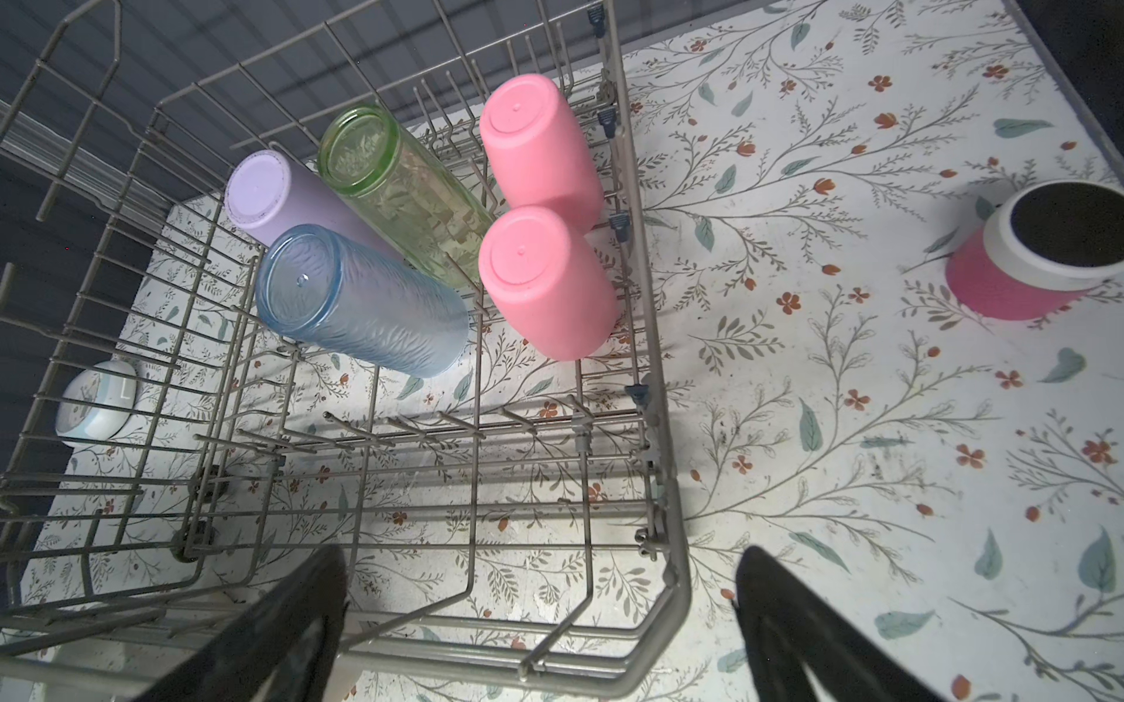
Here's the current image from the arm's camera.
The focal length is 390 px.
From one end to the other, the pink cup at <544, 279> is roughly 11.2 cm.
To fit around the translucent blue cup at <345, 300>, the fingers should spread 6.6 cm.
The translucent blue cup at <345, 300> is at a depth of 23.4 cm.
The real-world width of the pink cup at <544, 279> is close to 6.5 cm.
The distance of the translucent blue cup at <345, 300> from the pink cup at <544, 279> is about 11.9 cm.
